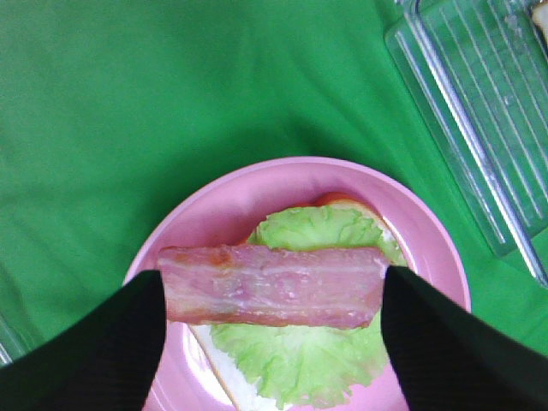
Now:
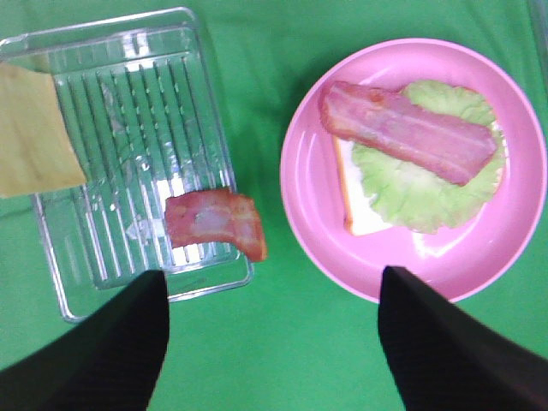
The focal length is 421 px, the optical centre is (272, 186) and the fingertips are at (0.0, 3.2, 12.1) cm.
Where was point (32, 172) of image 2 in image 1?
out of view
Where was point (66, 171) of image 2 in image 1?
out of view
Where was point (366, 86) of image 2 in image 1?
[202, 246]
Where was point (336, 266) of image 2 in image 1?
out of view
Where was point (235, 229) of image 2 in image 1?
out of view
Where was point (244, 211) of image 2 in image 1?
out of view
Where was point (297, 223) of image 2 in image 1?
out of view
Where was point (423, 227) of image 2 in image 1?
[332, 396]
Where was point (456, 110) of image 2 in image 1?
[330, 235]
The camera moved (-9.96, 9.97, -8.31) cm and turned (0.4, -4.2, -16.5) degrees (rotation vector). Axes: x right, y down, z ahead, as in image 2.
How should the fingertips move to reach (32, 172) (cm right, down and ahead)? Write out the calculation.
Match in image 1: out of view, so can't triangulate
Depth ≈ 27.8 cm
Right of the camera ≈ -15.6 cm
Down from the camera ≈ -0.9 cm
Offset = (right, down, depth) − fingertips = (-15.6, -0.9, 27.8) − (0.0, 3.2, 12.1) = (-15.6, -4.1, 15.7) cm
If I closed now, would that point be between the fingertips? no
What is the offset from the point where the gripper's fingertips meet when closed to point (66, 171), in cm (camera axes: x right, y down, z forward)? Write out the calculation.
Match in image 1: out of view, so can't triangulate
Depth ≈ 31.1 cm
Right of the camera ≈ -15.0 cm
Down from the camera ≈ -1.1 cm
Offset = (right, down, depth) − fingertips = (-15.0, -1.1, 31.1) − (0.0, 3.2, 12.1) = (-15.0, -4.3, 19.0) cm
If I closed now, would that point be between the fingertips? no
